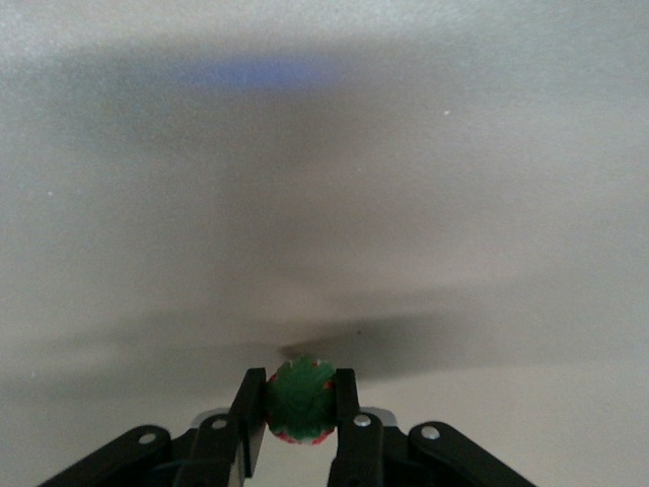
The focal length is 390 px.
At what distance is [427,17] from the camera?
107 mm

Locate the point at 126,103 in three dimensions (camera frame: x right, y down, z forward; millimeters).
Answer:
(-61, -43, 118)

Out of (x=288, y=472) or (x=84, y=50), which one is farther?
(x=288, y=472)

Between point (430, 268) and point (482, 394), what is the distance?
73 millimetres

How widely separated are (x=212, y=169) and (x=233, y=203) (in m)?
0.013

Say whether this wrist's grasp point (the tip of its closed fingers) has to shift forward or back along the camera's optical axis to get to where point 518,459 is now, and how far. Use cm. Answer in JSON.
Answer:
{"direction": "forward", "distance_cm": 3.3}

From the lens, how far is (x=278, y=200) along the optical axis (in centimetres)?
13.3

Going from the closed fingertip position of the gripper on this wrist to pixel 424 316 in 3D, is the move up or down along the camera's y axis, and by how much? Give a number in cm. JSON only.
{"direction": "up", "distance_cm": 3.2}

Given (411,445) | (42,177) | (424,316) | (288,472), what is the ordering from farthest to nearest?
(288,472) > (424,316) > (42,177) > (411,445)

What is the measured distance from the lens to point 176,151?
12.5 centimetres

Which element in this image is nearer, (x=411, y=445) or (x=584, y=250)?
(x=411, y=445)

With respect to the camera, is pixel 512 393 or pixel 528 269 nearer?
pixel 528 269

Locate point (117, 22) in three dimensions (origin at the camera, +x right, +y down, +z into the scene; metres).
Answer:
(-0.058, -0.062, 0.108)

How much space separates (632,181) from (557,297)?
49 millimetres

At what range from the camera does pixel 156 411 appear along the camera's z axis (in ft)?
0.598

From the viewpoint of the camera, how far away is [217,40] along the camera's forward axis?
110mm

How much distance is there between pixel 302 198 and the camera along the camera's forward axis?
0.132 metres

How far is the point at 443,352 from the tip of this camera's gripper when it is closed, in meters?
0.061

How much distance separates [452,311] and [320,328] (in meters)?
0.053

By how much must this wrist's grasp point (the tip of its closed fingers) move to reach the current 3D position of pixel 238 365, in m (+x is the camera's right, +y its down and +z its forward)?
(-0.027, -0.008, 0.004)

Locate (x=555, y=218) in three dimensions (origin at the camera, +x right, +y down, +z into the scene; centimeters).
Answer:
(7.9, -0.9, 13.5)

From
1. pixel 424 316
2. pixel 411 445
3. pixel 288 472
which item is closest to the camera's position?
pixel 411 445

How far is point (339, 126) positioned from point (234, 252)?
0.190 ft

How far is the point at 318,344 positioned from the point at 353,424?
5.1cm

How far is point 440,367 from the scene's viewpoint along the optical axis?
0.168m

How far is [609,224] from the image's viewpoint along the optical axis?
136mm

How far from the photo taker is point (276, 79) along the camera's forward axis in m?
0.115
